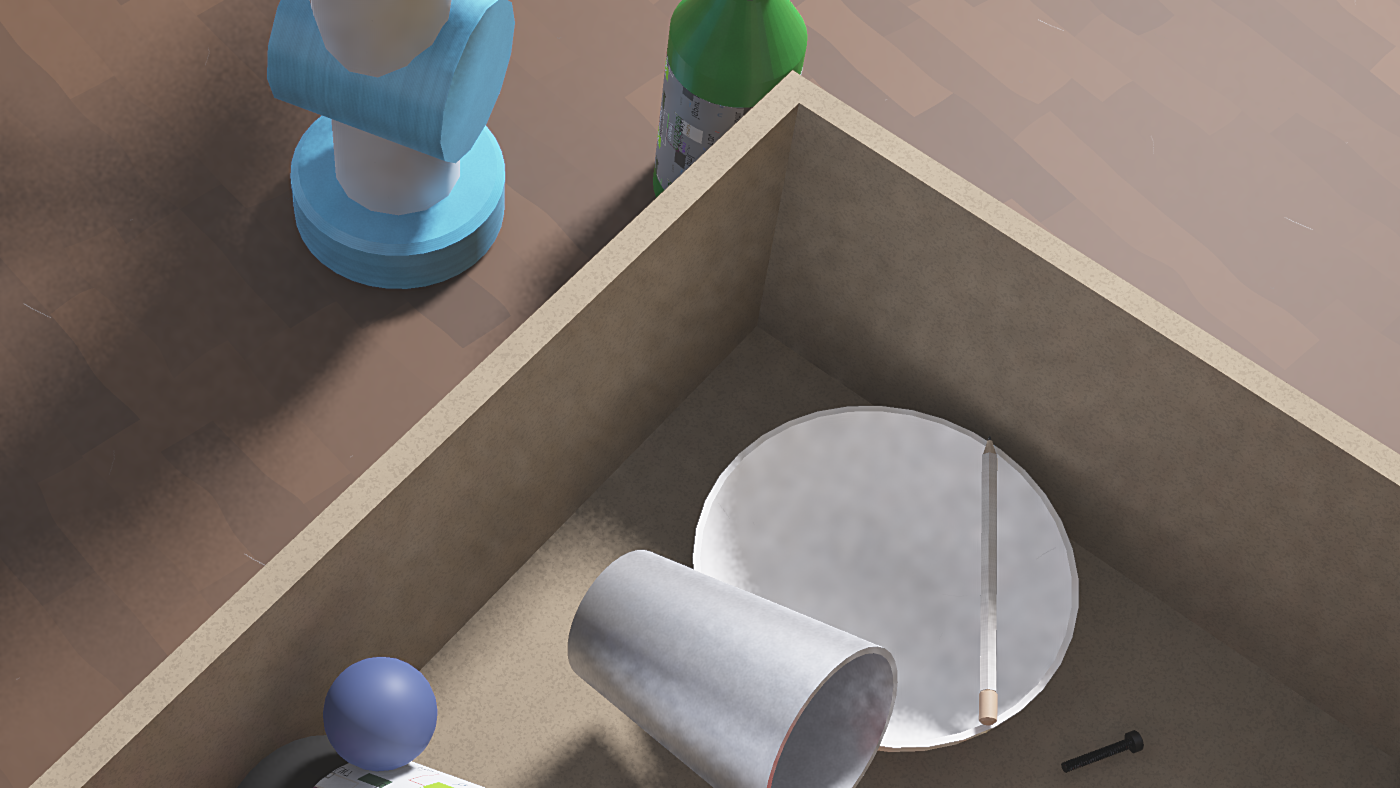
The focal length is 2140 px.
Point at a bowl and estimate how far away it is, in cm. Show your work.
Pixel: (899, 556)
Opposite edges: (770, 432), (1036, 694)
Apparent span = sqrt((1036 - 770)**2 + (694 - 432)**2) = 373 px
True span ~ 16.8 cm
Depth = focal length * true span / apparent span = 2140 * 16.8 / 373 = 96.4 cm
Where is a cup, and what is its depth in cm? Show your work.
Pixel: (732, 677)
Opposite edges: (571, 624), (877, 749)
Apparent span = sqrt((877 - 571)**2 + (749 - 624)**2) = 331 px
True span ~ 13.5 cm
Depth = focal length * true span / apparent span = 2140 * 13.5 / 331 = 87.3 cm
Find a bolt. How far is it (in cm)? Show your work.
Pixel: (1129, 743)
Opposite edges: (1061, 765), (1141, 739)
Apparent span = sqrt((1141 - 1061)**2 + (765 - 739)**2) = 84 px
True span ~ 3.9 cm
Depth = focal length * true span / apparent span = 2140 * 3.9 / 84 = 99.4 cm
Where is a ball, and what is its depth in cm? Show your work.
Pixel: (380, 714)
Opposite edges: (323, 714), (436, 714)
Apparent span = 436 - 323 = 113 px
True span ~ 4.2 cm
Depth = focal length * true span / apparent span = 2140 * 4.2 / 113 = 79.5 cm
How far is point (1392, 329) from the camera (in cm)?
110.5
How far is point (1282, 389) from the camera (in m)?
0.866
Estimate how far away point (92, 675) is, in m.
0.935
